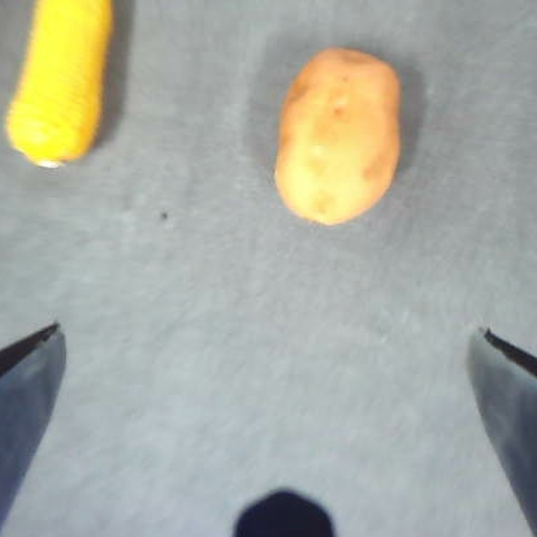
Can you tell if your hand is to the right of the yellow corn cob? Yes
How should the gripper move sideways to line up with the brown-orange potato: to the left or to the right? Right
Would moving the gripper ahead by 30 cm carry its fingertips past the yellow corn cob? Yes
